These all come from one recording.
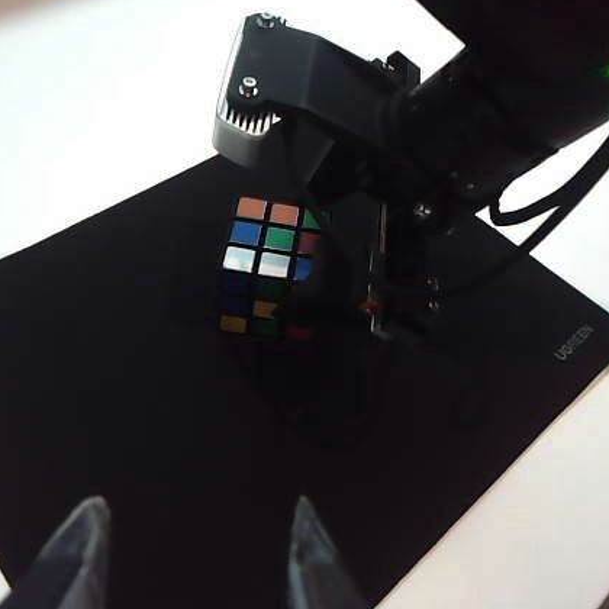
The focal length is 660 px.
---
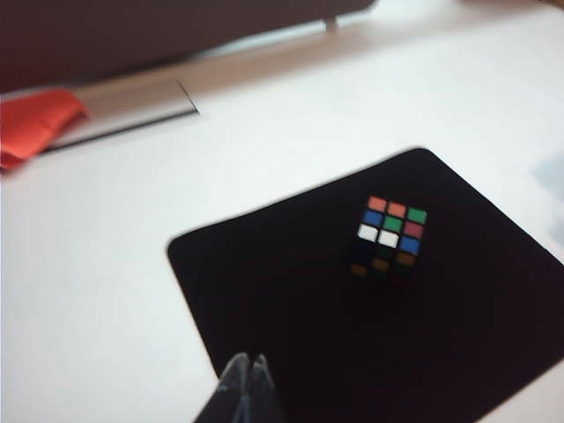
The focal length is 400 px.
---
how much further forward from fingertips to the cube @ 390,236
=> 9.8 in
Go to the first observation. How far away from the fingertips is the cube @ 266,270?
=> 10.2 in
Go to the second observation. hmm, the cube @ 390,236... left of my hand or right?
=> right
